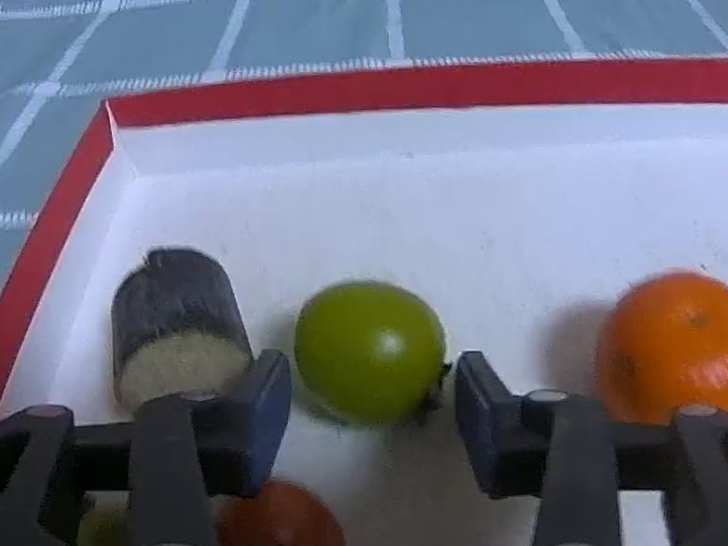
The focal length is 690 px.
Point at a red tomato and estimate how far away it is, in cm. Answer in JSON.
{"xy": [285, 520], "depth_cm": 12.1}
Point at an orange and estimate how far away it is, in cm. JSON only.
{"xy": [682, 349], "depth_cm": 14.0}
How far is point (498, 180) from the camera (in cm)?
23.6
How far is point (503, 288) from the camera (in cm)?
19.7
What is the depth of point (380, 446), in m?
0.16
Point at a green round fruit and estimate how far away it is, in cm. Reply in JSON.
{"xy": [370, 354], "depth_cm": 14.2}
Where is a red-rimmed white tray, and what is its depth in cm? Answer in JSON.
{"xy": [488, 86], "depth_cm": 24.0}
